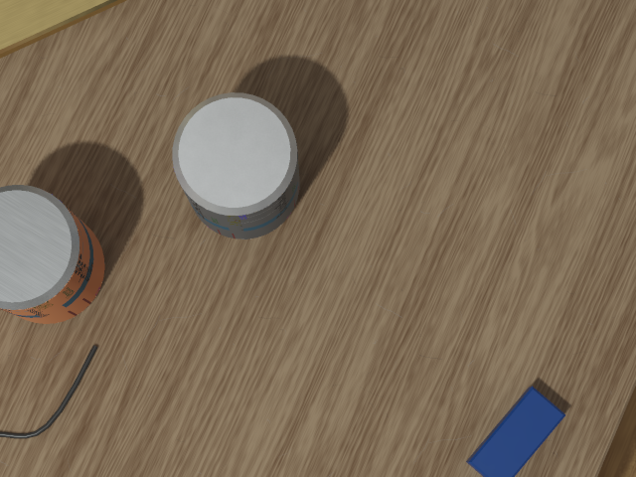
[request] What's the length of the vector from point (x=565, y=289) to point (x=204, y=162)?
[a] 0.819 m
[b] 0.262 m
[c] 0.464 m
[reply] b
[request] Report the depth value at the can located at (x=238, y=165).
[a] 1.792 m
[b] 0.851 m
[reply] b
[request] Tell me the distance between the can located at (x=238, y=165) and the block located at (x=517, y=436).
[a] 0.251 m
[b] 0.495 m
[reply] a
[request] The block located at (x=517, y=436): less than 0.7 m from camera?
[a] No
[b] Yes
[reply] a
